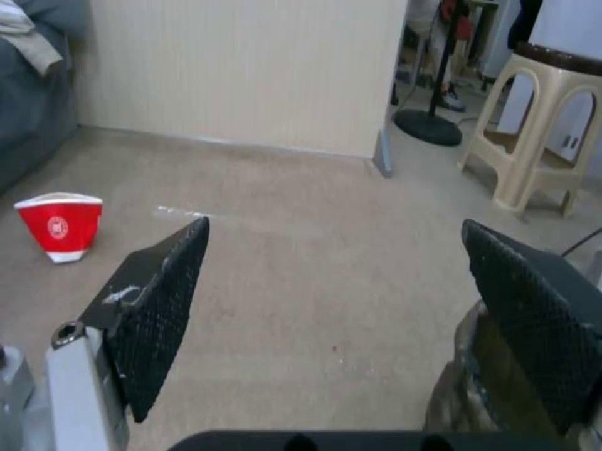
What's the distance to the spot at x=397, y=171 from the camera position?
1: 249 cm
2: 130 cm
2: 130 cm
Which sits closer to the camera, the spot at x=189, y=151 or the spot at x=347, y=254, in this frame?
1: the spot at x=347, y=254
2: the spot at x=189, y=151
1: the spot at x=347, y=254
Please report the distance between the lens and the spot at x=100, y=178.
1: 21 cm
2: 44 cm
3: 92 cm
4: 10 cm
3: 92 cm
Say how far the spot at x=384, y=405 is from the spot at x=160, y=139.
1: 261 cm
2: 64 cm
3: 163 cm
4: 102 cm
4: 102 cm
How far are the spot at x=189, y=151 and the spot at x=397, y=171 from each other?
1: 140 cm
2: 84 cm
2: 84 cm
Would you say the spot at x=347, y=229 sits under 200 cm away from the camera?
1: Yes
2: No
1: Yes
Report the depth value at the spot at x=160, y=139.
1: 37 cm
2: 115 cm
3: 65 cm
2: 115 cm
